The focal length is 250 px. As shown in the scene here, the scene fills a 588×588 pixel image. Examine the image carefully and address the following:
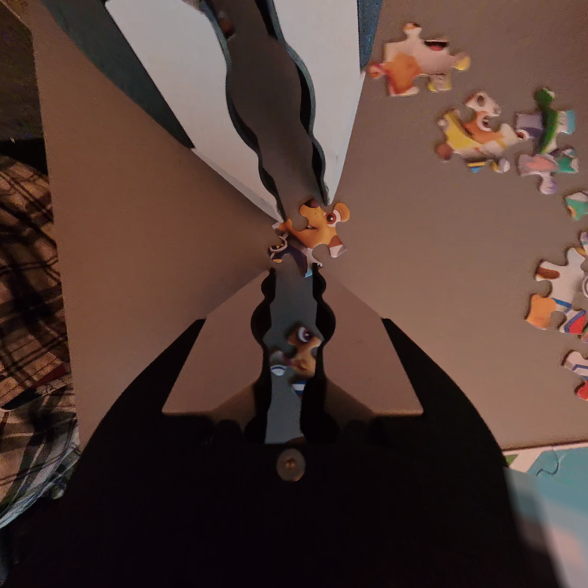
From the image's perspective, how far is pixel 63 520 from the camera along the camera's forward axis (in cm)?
4.5

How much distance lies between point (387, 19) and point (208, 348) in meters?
0.219

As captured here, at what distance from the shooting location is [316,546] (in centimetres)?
4.0

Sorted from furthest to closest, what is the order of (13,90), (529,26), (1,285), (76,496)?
(13,90), (1,285), (529,26), (76,496)

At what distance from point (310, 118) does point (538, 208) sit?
154 millimetres

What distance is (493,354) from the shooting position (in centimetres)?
15.4

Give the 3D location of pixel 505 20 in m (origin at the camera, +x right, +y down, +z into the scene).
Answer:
(0.129, -0.167, 0.151)

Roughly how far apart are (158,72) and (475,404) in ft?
0.735

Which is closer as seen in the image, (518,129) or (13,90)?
(518,129)

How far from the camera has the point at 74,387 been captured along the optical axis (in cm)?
16.1

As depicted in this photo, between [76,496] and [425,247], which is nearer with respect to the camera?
[76,496]

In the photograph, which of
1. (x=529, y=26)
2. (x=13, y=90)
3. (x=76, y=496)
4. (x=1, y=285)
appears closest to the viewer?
(x=76, y=496)

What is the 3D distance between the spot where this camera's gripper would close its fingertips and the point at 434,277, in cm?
8.8

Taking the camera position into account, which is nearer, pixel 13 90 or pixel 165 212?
pixel 165 212

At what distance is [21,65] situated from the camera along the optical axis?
0.898m

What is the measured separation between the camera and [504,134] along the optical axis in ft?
0.498

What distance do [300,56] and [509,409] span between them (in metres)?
0.214

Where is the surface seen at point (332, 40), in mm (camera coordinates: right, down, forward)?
(13, -84, 82)

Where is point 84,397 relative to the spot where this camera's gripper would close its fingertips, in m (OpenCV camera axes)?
(-0.137, 0.082, 0.008)

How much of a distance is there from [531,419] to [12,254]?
0.425 meters

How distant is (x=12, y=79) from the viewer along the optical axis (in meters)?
0.899

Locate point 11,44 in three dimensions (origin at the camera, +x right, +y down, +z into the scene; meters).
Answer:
(-1.024, -0.905, 0.895)

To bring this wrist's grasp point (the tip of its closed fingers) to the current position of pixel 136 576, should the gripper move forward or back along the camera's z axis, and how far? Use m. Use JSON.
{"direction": "back", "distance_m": 0.116}

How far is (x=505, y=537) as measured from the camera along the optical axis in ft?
0.140

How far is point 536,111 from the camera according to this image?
15.1 centimetres

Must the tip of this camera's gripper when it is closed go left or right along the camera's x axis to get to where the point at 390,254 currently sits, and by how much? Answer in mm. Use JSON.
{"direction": "right", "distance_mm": 60}

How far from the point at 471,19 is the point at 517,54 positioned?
3.5cm
